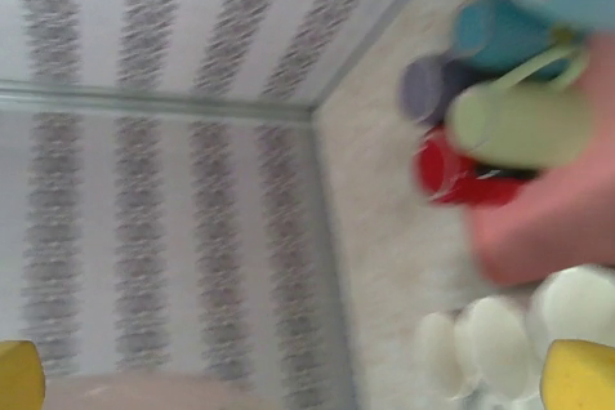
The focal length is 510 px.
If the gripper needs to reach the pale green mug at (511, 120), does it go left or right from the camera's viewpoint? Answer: Right
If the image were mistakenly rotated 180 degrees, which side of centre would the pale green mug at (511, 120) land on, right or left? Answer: Left
